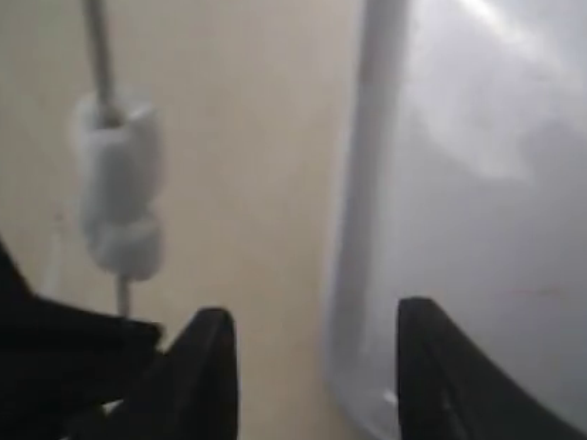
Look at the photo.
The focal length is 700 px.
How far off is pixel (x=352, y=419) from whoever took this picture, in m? 0.249
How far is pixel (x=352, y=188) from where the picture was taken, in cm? 24.0
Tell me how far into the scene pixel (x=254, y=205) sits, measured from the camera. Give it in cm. 29.2
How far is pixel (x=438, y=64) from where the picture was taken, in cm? 21.4
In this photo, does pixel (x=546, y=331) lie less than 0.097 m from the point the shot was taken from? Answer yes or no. No
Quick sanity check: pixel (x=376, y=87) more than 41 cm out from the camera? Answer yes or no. No
